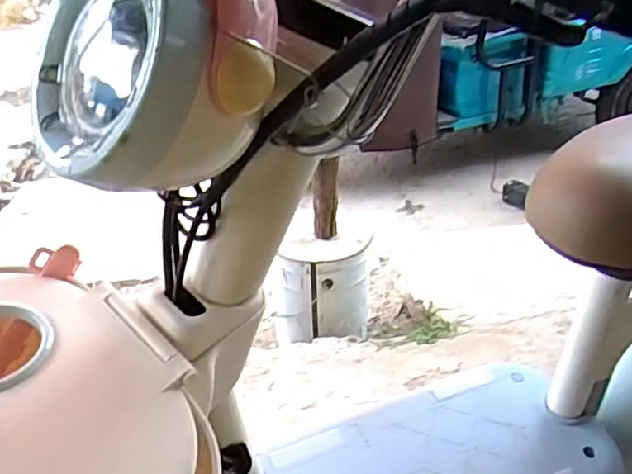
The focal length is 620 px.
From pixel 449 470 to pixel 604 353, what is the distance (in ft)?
0.842

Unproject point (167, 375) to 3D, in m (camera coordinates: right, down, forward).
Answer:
(-0.103, 0.096, 0.427)

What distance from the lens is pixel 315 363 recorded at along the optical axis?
1468 mm

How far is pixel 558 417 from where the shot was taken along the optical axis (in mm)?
857

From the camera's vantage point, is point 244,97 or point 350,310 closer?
point 244,97

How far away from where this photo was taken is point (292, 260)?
1566 millimetres

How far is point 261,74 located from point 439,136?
239.9 cm

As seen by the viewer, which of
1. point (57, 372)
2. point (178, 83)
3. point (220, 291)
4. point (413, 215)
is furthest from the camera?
point (413, 215)

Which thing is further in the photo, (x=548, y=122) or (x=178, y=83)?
(x=548, y=122)

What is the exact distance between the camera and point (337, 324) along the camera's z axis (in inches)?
61.65

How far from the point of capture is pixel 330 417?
4.317ft

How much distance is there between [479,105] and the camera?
2.609 meters

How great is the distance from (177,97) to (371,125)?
11.5 centimetres

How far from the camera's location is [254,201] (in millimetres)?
442

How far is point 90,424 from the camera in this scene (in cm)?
39.3

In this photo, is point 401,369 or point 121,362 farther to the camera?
point 401,369

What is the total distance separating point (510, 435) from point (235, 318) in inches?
20.75

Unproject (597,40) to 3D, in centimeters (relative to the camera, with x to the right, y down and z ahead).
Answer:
(111.9, -77.9, 245.1)

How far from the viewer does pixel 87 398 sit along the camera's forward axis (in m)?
0.411

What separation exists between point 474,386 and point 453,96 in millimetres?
1922

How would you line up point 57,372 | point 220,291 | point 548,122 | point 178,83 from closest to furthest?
point 178,83 < point 57,372 < point 220,291 < point 548,122

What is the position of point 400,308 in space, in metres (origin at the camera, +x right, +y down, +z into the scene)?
(0.254, 0.215, 1.860)

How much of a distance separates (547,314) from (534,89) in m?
1.386
